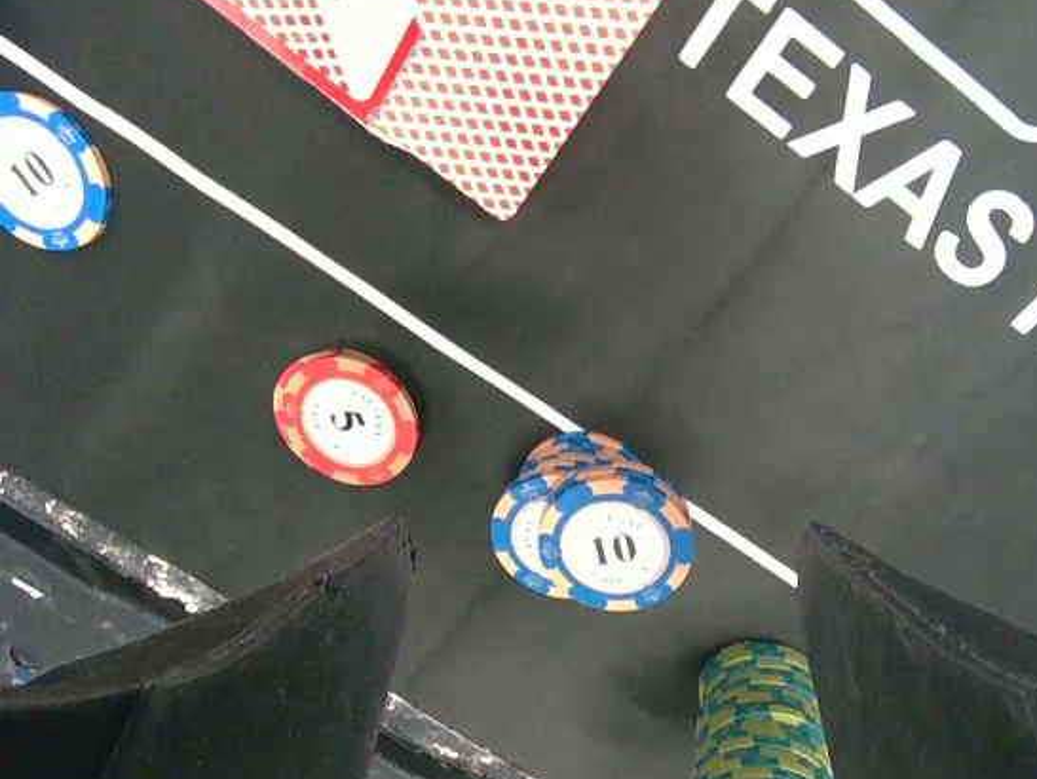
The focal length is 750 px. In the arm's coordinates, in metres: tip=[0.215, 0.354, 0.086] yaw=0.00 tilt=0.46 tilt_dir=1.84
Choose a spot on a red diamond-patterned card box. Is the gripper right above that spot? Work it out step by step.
Red diamond-patterned card box: pixel (475, 73)
Spot straight below the gripper: (634, 413)
Gap right in the image ≈ -0.033 m
Gap up in the image ≈ 0.085 m
Image right, in the arm's axes = (cos(yaw), sin(yaw)) = (cos(0.00), sin(0.00)) = (1.000, 0.000)
Image up, in the arm's axes = (-sin(yaw), cos(yaw)) = (0.000, 1.000)
Move = gap right × image right + gap up × image up = -0.033 × (1.000, 0.000) + 0.085 × (0.000, 1.000) = (-0.033, 0.085) m
Target = tip + move = (0.215, 0.354) + (-0.033, 0.085) = (0.182, 0.439) m
Length of the move = √((-0.033)² + 0.085²) = 0.091 m
Lined up (within 0.02 m)? 0.091 ≥ 0.02, so no
